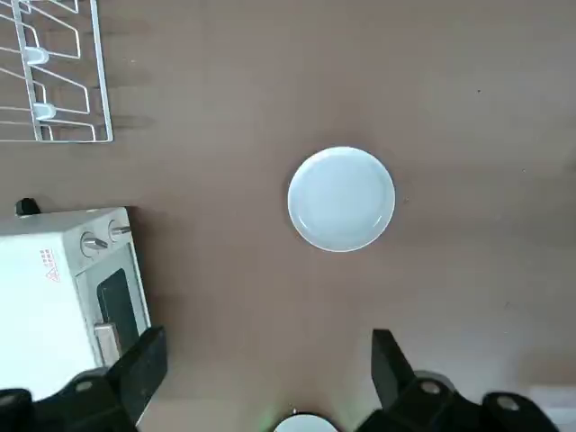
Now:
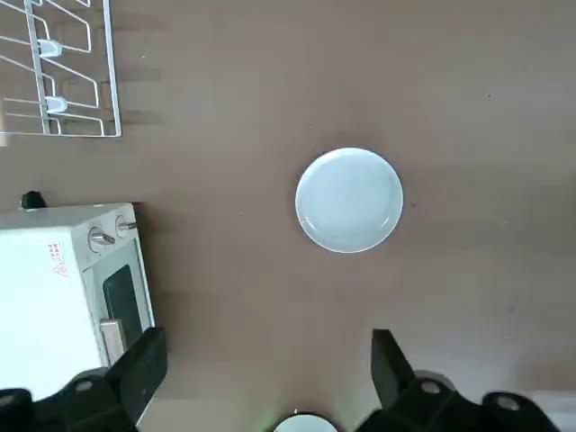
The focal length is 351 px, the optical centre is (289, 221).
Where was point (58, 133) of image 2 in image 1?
[50, 140]
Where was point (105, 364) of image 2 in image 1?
[102, 366]
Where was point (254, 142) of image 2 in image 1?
[245, 144]
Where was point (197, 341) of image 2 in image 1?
[194, 343]
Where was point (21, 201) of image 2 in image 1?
[15, 207]
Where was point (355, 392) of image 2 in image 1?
[354, 391]
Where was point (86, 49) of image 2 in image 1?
[75, 56]
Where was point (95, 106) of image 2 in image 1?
[86, 112]
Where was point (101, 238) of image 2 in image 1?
[93, 242]
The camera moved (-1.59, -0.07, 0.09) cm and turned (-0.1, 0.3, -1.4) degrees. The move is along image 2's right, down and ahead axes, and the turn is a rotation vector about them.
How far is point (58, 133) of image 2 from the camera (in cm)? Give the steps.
Same point in image 1: (50, 140)
Lens distortion: small
Without the rotation = (50, 140) rotated by (0.1, -0.3, 1.4) degrees = (49, 133)
Shift in x = 49 − 58 = -9 px, too small to triangulate
Estimated depth ≈ 61.6 cm
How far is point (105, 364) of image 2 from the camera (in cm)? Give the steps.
Same point in image 1: (102, 366)
Lens distortion: small
Without the rotation = (102, 366) rotated by (0.1, -0.3, 1.4) degrees = (96, 361)
Shift in x = 96 − 105 = -9 px, too small to triangulate
Estimated depth ≈ 49.8 cm
